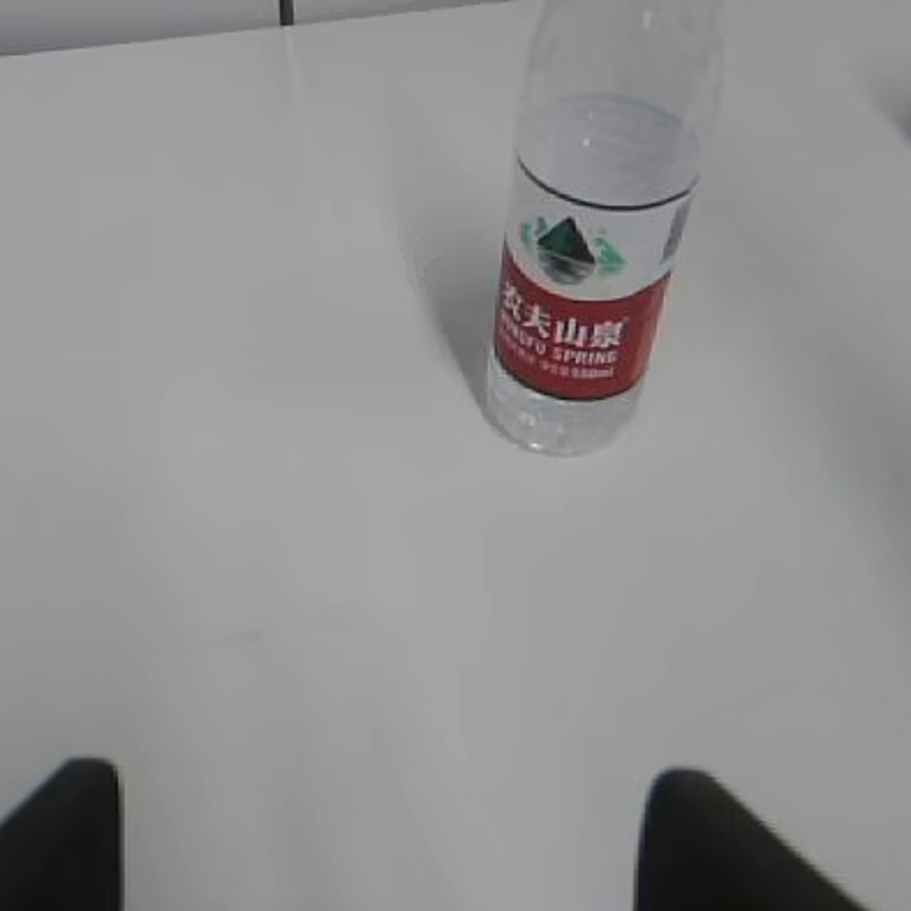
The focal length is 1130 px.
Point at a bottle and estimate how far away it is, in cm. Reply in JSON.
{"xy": [618, 109], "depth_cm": 33.6}
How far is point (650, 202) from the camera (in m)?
0.353
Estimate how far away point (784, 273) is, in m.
0.521
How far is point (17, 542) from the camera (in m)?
0.424
